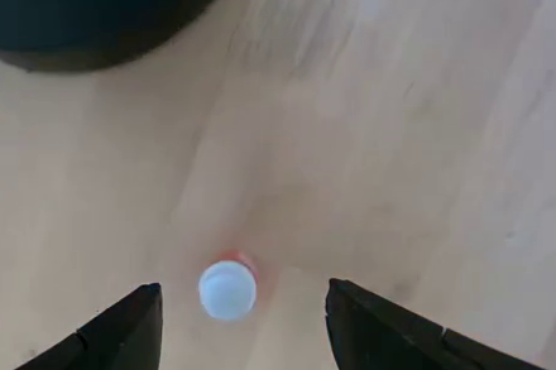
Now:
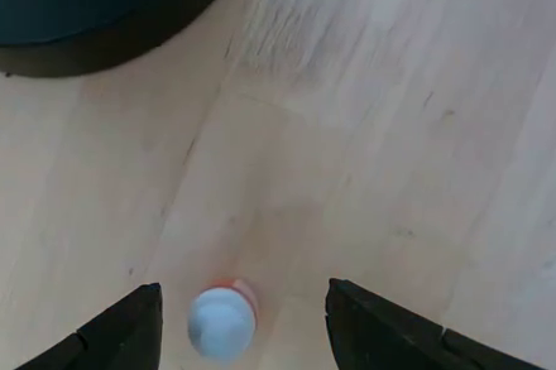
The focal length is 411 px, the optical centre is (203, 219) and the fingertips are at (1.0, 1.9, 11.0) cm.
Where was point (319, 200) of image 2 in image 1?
[313, 181]
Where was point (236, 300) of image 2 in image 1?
[241, 271]
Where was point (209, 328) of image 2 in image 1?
[216, 295]
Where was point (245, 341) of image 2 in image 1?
[248, 305]
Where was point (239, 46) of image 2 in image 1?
[239, 44]
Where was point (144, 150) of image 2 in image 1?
[156, 140]
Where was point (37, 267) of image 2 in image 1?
[61, 251]
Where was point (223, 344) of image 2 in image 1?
[228, 308]
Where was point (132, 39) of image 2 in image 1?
[142, 39]
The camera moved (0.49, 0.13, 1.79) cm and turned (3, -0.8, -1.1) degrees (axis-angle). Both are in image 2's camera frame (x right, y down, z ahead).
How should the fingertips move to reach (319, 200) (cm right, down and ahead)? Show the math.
Same point in image 1: (313, 181)
Lens distortion: small
Without the rotation = (313, 181) rotated by (-3, 0.8, 1.1) degrees = (319, 205)
Disparity in y = 205 - 200 = 5 px, too small to triangulate
Depth by eye ≈ 13.3 cm
Right of the camera = (x - centre x) * depth / focal length = (319 - 203) * 13.3 / 411 = 3.8 cm
Down from the camera = (y - centre y) * depth / focal length = (200 - 219) * 13.3 / 411 = -0.6 cm
From the fingertips = (right, down, depth) - fingertips = (3.8, -0.6, 13.3) - (1.0, 1.9, 11.0) = (2.8, -2.5, 2.3) cm
Would closing now pinch that exact spot? no
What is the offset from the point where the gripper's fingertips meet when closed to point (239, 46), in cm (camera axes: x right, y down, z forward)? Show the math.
Same point in image 1: (239, 44)
Lens distortion: small
Without the rotation = (239, 44) rotated by (-3, 0.8, 1.1) degrees = (247, 69)
Disparity in y = 69 - 46 = 23 px
Pixels from centre = 69 - 219 = -150 px
Depth = (focal length * move down - pixels from centre * move ahead) / disparity = (411 * 0.13 - (-150) * 1.79) / 23 = (53.43 - (-268.5)) / 23 = 321.93 / 23 = 14.0 cm
Right of the camera = (x - centre x) * depth / focal length = (239 - 203) * 14.0 / 411 = 1.2 cm
Down from the camera = (y - centre y) * depth / focal length = (46 - 219) * 14.0 / 411 = -5.9 cm
From the fingertips = (right, down, depth) - fingertips = (1.2, -5.9, 14.0) - (1.0, 1.9, 11.0) = (0.2, -7.8, 3.0) cm
Would closing now pinch that exact spot? no
